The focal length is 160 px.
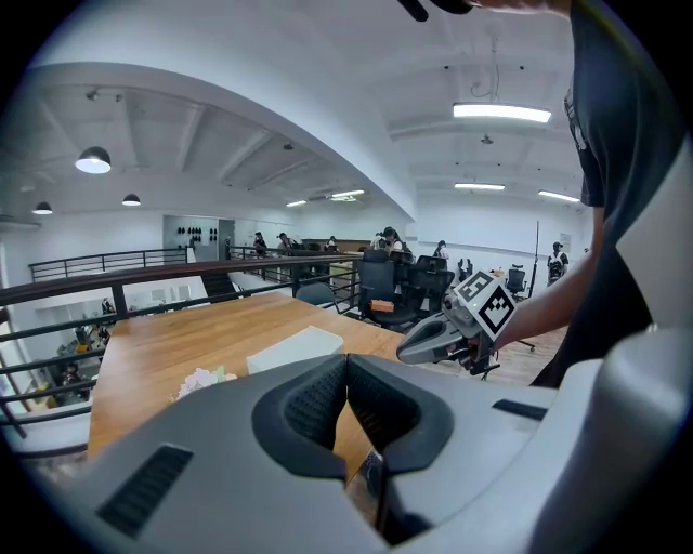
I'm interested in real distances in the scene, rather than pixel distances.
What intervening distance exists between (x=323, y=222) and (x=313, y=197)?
105.4 cm

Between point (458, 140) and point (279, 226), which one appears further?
point (279, 226)

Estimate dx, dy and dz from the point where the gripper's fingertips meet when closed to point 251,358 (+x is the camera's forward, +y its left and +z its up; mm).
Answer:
(247, 251, -158)

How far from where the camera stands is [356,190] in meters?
5.137

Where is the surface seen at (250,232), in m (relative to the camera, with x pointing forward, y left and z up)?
(5.803, 3.797, 1.738)

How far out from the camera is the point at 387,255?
7.217 ft

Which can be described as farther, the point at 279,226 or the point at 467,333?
the point at 279,226

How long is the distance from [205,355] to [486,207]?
6.807 m

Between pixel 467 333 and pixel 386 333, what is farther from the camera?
pixel 386 333

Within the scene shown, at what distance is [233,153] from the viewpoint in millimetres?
3545

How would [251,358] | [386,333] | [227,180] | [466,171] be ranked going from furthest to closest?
[227,180]
[466,171]
[386,333]
[251,358]

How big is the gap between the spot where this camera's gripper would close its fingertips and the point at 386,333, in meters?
0.670

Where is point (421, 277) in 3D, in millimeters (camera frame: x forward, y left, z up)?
(1862, -898, -19)

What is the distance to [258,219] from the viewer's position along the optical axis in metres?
5.918

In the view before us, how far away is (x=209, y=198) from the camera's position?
15.800 feet

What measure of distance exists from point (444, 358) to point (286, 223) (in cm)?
719.3

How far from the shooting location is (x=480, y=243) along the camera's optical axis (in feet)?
14.790

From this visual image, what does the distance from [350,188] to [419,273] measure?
517.3 cm

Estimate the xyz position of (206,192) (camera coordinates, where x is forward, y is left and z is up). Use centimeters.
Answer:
(465.5, 533.0, 319.3)

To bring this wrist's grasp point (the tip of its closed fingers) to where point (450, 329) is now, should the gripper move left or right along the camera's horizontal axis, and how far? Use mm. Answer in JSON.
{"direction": "right", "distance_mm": 161}

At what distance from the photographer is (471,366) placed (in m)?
0.219

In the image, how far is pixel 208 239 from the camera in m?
5.318

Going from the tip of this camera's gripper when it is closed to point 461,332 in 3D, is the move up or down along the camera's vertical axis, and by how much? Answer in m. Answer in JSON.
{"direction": "down", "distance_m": 0.033}

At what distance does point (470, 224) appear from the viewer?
14.980 feet

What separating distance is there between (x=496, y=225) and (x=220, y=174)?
9777 mm

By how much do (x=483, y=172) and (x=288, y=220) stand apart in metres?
7.064

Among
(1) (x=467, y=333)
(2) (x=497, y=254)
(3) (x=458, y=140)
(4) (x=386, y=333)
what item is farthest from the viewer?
(2) (x=497, y=254)
